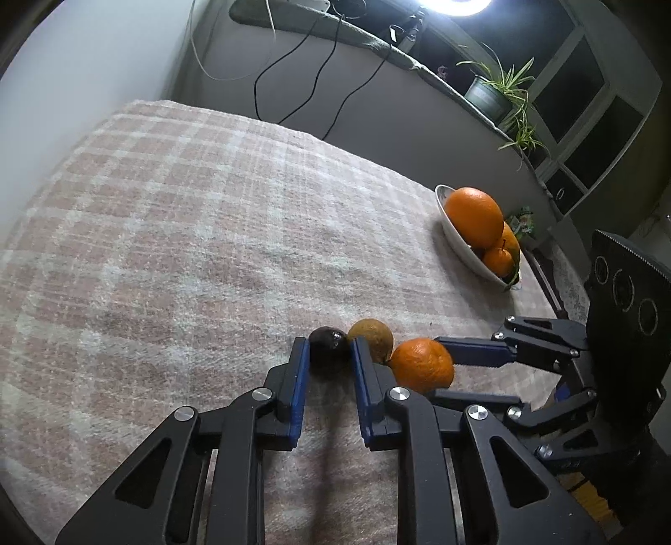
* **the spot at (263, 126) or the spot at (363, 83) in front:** the spot at (263, 126)
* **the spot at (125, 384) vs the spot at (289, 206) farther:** the spot at (289, 206)
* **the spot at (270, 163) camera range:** 8.7 in
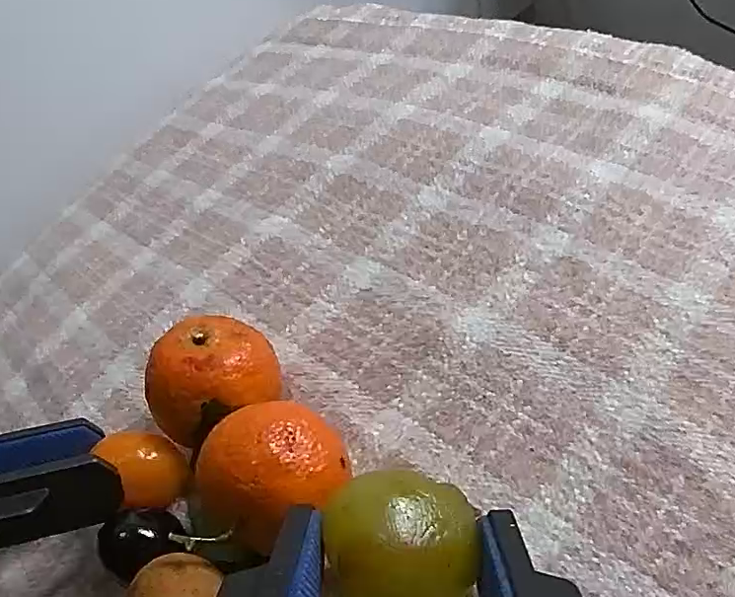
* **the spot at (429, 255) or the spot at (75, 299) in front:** the spot at (429, 255)
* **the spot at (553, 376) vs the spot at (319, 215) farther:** the spot at (319, 215)
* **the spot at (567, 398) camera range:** 5.8 in
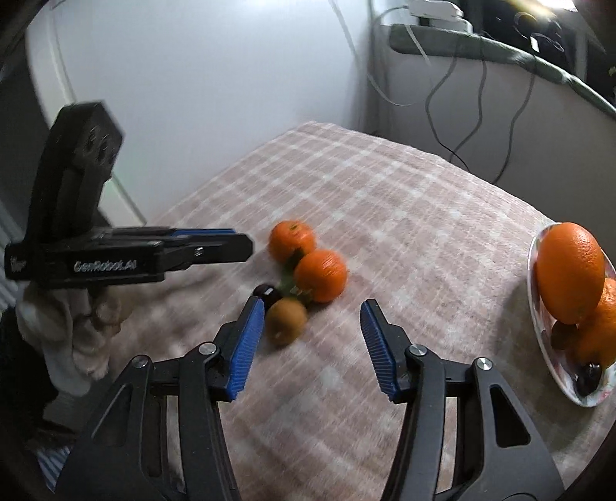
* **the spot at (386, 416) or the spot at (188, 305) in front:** the spot at (386, 416)
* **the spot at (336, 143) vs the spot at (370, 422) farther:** the spot at (336, 143)
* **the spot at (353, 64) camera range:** 17.0 in
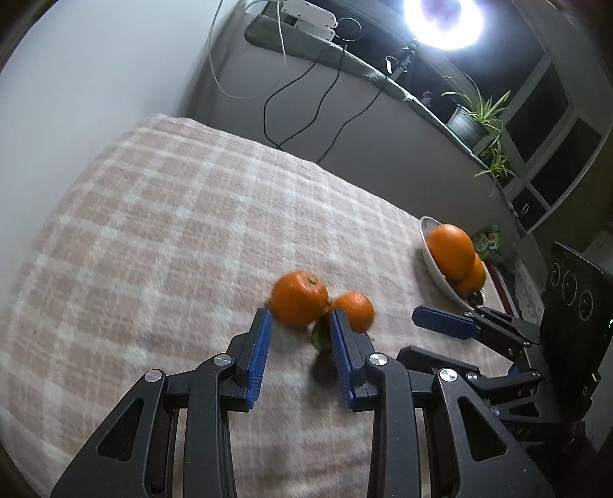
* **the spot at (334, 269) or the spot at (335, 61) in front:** the spot at (334, 269)
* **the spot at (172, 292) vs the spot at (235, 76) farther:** the spot at (235, 76)
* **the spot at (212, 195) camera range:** 7.9 in
